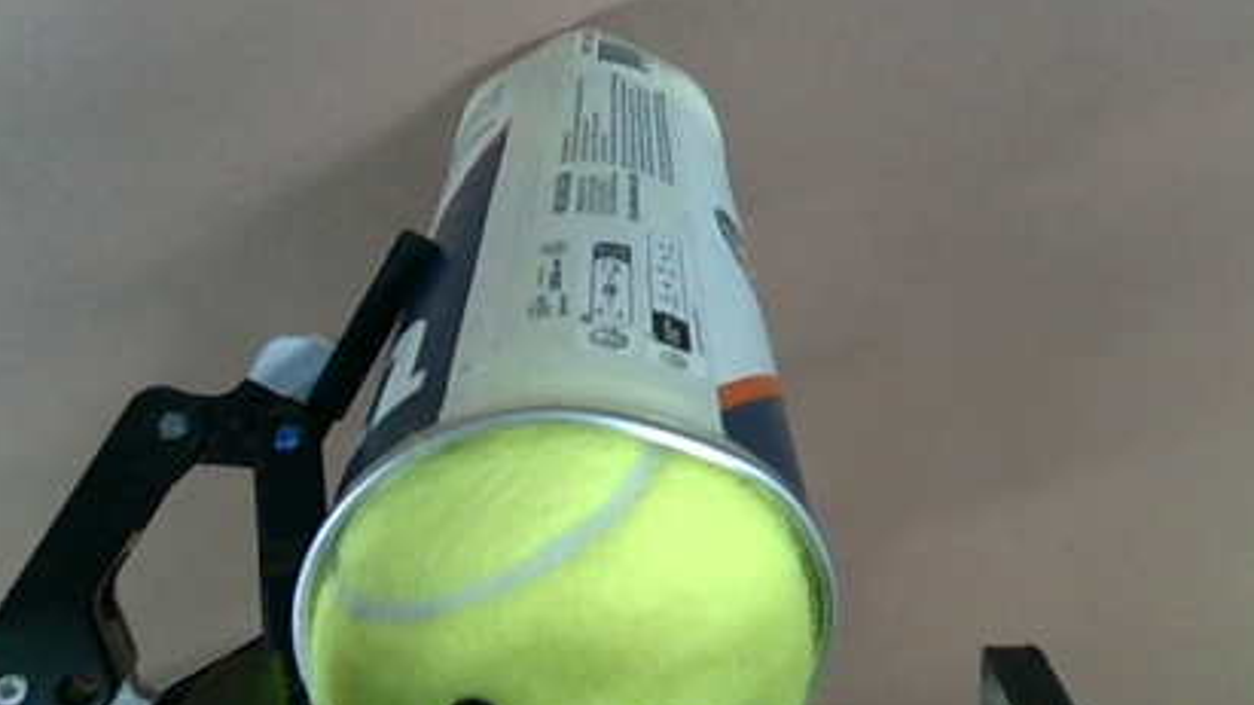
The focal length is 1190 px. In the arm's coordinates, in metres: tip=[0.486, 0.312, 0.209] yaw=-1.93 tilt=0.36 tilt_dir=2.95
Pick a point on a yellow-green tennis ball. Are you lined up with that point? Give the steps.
Yellow-green tennis ball: pixel (562, 624)
Spot straight below the gripper: (637, 669)
Offset right in the picture ≈ -0.009 m
Offset up in the picture ≈ 0.017 m
Picture right, in the arm's axes = (cos(yaw), sin(yaw)) = (cos(-1.93), sin(-1.93)) = (-0.352, -0.936)
Picture up, in the arm's axes = (-sin(yaw), cos(yaw)) = (0.936, -0.352)
Move = offset right × picture right + offset up × picture up = -0.009 × (-0.352, -0.936) + 0.017 × (0.936, -0.352) = (0.019, 0.002) m
New position = tip + move = (0.486, 0.312) + (0.019, 0.002) = (0.505, 0.314) m
Distance to move = √(0.019² + 0.002²) = 0.019 m
Lined up (within 0.02 m)? 0.019 < 0.02, so yes
